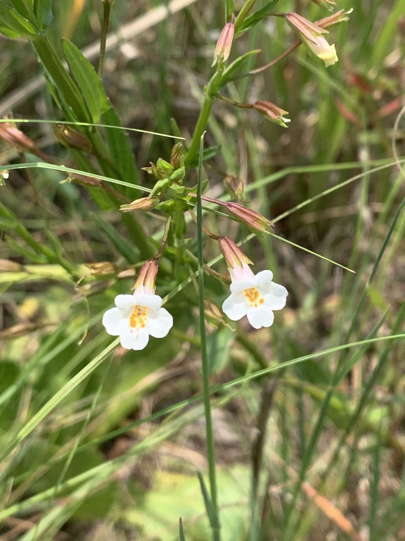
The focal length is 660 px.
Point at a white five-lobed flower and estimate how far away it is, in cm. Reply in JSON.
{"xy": [138, 318], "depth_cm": 12.0}
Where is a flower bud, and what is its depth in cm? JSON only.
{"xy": [313, 38], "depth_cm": 11.8}
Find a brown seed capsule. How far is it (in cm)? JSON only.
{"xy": [249, 217], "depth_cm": 11.8}
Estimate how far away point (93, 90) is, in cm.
11.9
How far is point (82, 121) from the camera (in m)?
0.125
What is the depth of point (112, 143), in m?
0.131
